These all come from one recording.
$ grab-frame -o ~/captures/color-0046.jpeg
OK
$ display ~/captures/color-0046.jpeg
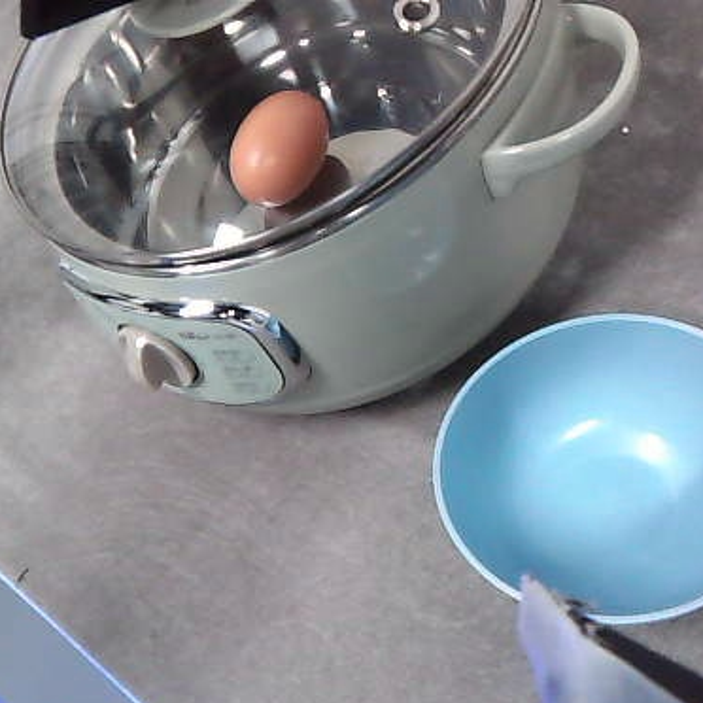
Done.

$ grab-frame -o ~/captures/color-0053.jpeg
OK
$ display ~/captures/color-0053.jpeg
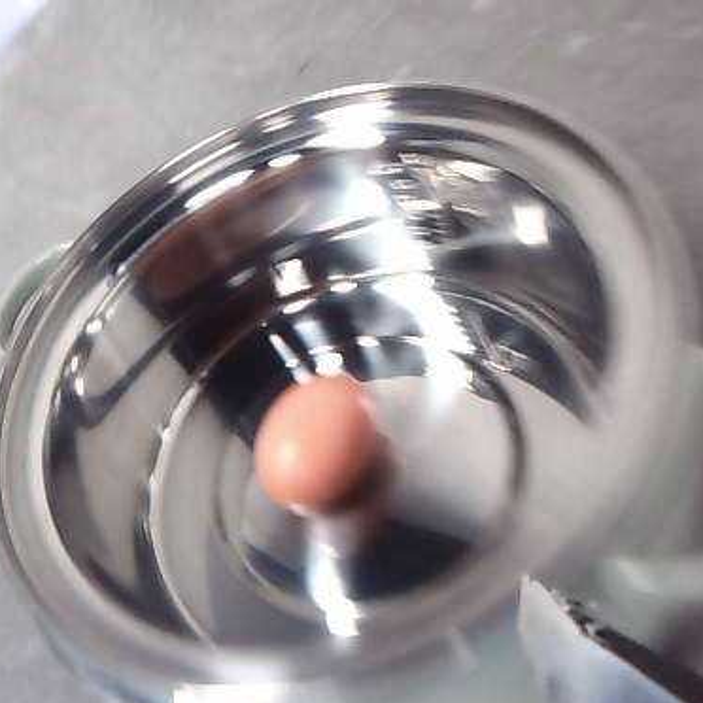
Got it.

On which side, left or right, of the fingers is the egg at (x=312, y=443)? Right
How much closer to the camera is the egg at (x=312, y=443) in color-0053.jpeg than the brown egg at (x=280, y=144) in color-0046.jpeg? 0.078 m
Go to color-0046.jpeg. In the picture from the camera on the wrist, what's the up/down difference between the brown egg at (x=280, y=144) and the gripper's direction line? Up: 0.062 m
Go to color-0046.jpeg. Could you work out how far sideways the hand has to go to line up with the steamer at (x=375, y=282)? Right: 0.051 m
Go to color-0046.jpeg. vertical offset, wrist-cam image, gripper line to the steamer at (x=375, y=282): Up: 0.016 m
